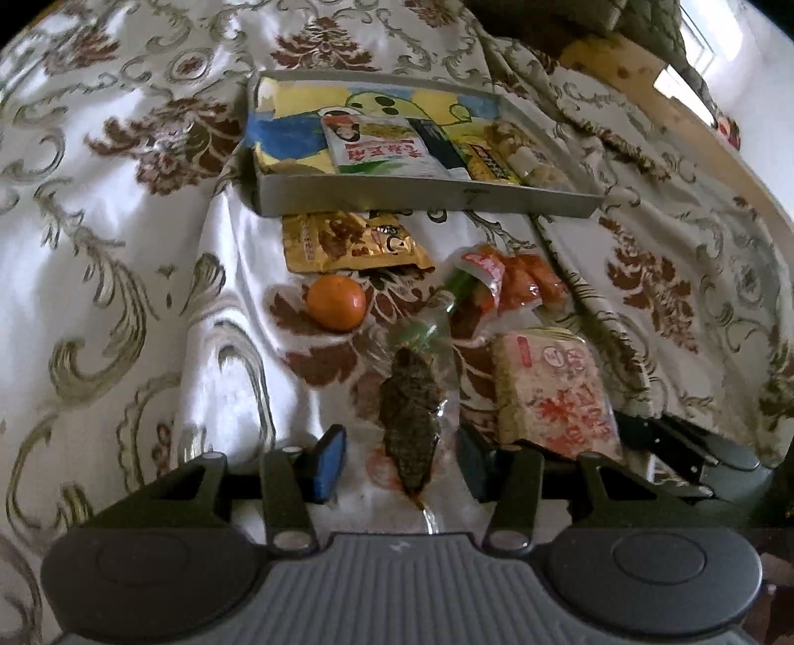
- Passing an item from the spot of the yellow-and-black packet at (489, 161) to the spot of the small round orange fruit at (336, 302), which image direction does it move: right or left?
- Left
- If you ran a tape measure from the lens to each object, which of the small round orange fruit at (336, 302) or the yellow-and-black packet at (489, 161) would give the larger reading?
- The yellow-and-black packet
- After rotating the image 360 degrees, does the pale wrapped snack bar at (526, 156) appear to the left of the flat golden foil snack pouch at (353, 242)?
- No
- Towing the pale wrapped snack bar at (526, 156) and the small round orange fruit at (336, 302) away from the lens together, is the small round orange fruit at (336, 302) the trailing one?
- Yes
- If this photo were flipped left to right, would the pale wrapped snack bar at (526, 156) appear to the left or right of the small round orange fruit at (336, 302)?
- Left
